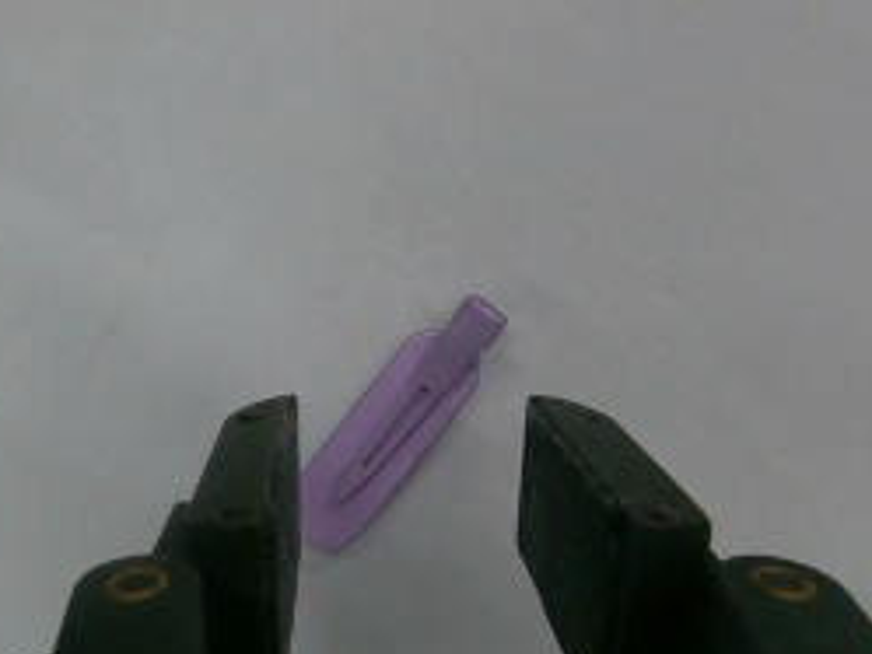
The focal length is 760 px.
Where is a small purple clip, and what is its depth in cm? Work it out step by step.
Position in the image: (397, 421)
Edges: (365, 397), (429, 447)
Size in the image = √((429 - 365)² + (447 - 397)²) = 81 px
True size ≈ 1.5 cm
Depth = focal length × true size / size in the image = 760 × 1.5 / 81 = 14.1 cm
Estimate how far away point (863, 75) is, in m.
0.132
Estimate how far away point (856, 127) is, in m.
0.132
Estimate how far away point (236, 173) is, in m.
0.144
